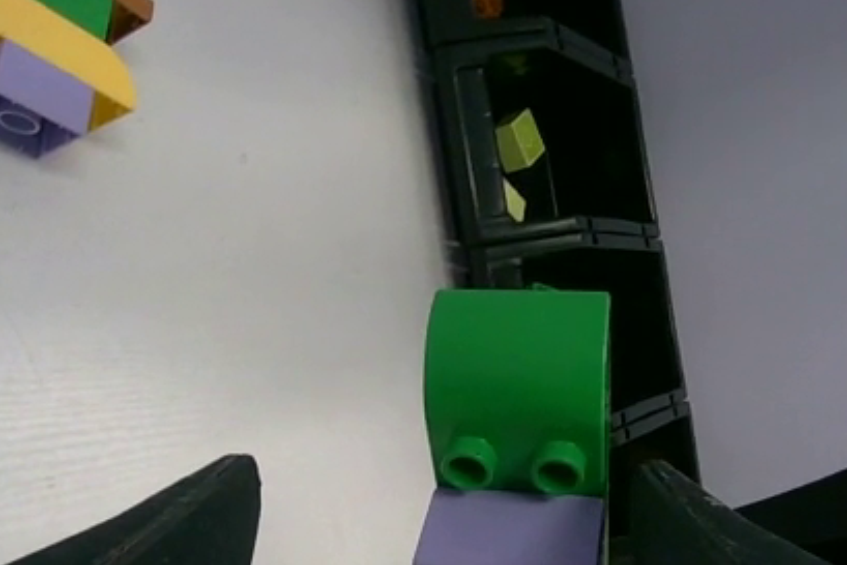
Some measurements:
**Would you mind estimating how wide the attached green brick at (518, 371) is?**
Roughly 0.031 m.

